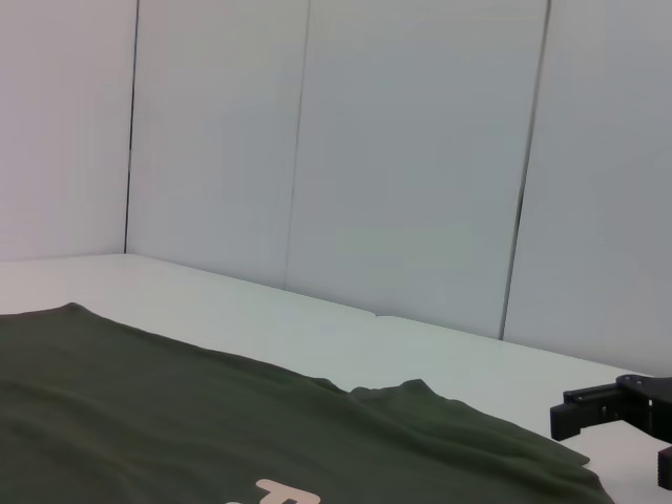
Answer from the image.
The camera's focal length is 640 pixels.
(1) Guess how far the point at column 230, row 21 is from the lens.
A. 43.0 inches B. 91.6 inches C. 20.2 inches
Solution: A
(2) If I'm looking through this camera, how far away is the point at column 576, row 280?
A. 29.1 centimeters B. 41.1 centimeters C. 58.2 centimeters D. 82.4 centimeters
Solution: D
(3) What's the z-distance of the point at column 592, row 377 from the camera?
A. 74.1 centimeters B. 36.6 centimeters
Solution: A
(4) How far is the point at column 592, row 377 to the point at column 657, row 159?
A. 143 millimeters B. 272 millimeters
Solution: B
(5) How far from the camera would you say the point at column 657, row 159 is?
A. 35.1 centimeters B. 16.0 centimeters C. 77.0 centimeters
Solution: C
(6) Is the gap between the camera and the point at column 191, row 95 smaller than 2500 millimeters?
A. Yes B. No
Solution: A
